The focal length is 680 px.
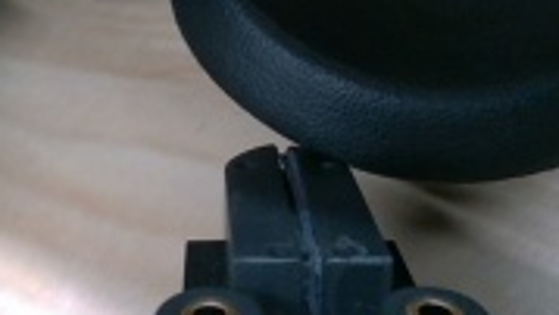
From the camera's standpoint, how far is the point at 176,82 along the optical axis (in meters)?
0.147

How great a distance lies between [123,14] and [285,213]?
3.52 inches

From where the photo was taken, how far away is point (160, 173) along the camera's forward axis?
13.9 cm

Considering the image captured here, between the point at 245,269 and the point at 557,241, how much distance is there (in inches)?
3.00

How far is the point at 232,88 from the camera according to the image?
3.61 inches

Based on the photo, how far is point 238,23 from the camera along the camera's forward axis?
0.090m

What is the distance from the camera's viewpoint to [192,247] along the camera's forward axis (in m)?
0.087

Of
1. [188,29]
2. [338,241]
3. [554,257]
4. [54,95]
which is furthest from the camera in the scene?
[54,95]

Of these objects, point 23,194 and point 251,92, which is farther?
point 23,194

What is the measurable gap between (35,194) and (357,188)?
82 millimetres

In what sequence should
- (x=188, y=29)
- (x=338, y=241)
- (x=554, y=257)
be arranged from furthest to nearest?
(x=554, y=257), (x=188, y=29), (x=338, y=241)

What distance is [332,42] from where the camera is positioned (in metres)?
0.088

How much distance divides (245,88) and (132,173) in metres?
0.057

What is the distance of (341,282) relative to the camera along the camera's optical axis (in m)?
0.073

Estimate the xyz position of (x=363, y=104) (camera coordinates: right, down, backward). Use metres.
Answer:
(0.010, -0.007, -0.084)

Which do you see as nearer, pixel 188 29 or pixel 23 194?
pixel 188 29

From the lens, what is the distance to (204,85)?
145 mm

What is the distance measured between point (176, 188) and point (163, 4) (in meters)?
0.045

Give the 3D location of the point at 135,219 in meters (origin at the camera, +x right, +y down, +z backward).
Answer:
(-0.029, 0.013, -0.136)

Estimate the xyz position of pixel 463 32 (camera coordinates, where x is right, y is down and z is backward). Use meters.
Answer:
(0.023, -0.016, -0.087)

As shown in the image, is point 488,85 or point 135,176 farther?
point 135,176

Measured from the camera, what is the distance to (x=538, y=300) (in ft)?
0.406

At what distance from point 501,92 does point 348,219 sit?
0.023 metres
